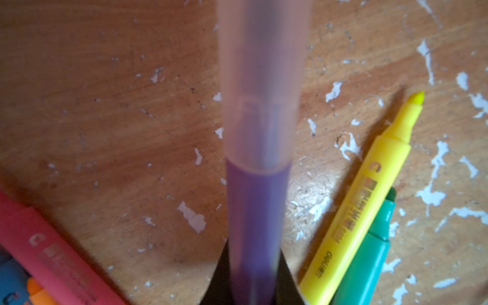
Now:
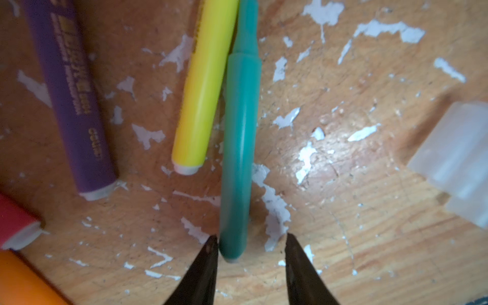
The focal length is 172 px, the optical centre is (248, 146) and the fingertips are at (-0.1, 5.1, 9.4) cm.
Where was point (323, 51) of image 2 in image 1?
[426, 221]
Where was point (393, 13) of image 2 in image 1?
[478, 204]
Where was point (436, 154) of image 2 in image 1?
out of view
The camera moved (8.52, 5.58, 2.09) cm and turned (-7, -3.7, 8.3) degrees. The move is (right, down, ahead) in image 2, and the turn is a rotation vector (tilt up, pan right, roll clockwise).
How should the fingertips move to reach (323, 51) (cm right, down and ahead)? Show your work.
Match in image 1: (426, 221)
Lens distortion: small
Corrected for the turn = (426, 221) rotated by (7, 3.7, -8.3) degrees = (451, 174)
Parallax in x = 451 − 323 = 128 px
Pixels from centre = 451 − 248 = 203 px
Depth = (focal length × move right − pixels from centre × move ahead) / parallax = (172 × 8.52 − 203 × 2.09) / 128 = (1465.44 − 424.27) / 128 = 1041.17 / 128 = 8.1 cm
Right of the camera ≈ 3.6 cm
Down from the camera ≈ -4.2 cm
Offset = (right, down, depth) − fingertips = (3.6, -4.2, 8.1) − (-0.1, 5.1, 9.4) = (3.7, -9.3, -1.3) cm
If I closed now, would that point be between the fingertips? no
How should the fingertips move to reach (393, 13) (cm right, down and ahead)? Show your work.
Match in image 1: (478, 204)
Lens distortion: small, but non-square pixels can throw off triangulation
Depth by eye ≈ 7.7 cm
Right of the camera ≈ 6.5 cm
Down from the camera ≈ -5.6 cm
Offset = (right, down, depth) − fingertips = (6.5, -5.6, 7.7) − (-0.1, 5.1, 9.4) = (6.6, -10.7, -1.7) cm
If I closed now, would that point be between the fingertips? no
